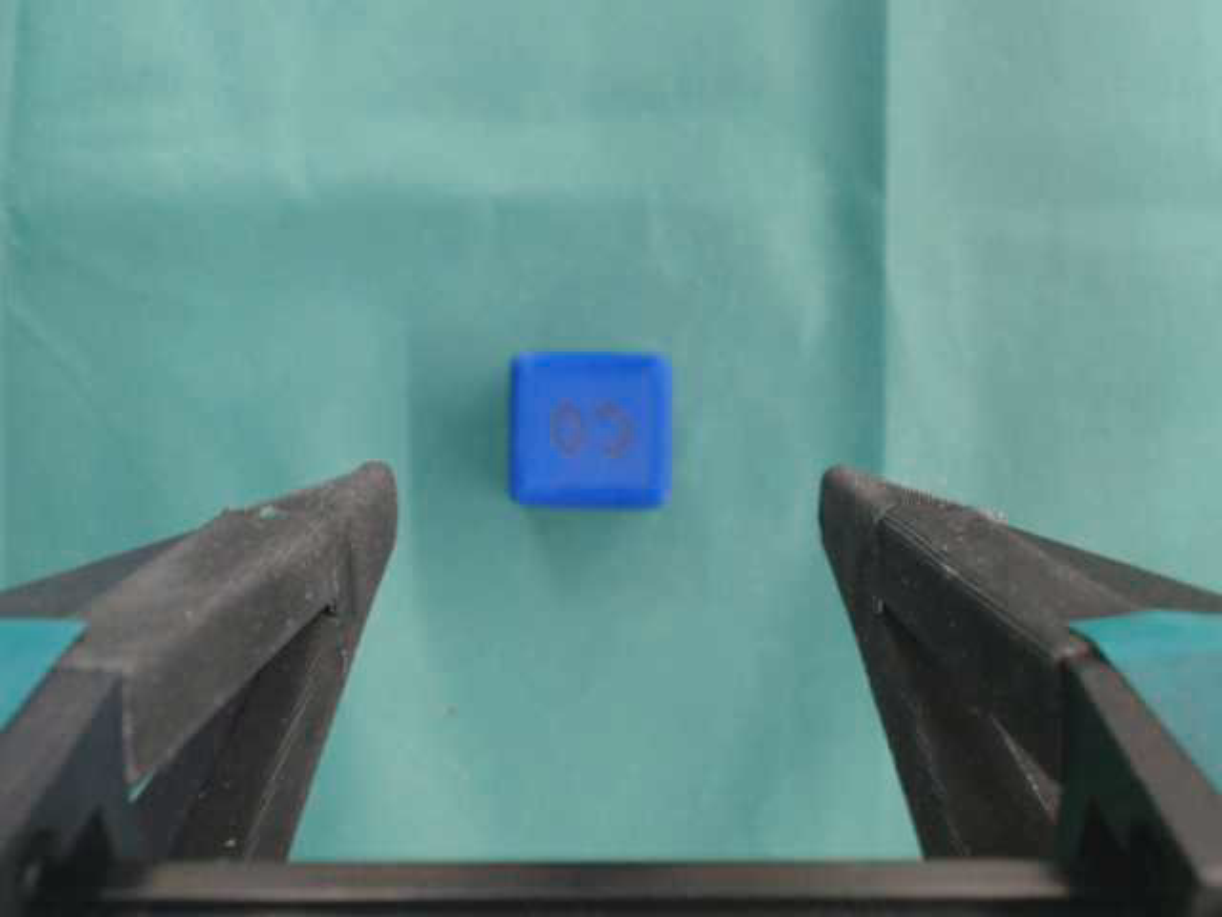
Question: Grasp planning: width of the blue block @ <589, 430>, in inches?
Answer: The blue block @ <589, 430>: about 1.6 in.

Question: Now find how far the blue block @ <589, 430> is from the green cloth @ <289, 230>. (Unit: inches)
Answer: My estimate is 4.3 in.

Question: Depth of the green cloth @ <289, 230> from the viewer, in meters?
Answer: Around 0.342 m.

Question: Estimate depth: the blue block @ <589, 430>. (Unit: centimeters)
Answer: The blue block @ <589, 430> sits about 30.1 cm away.

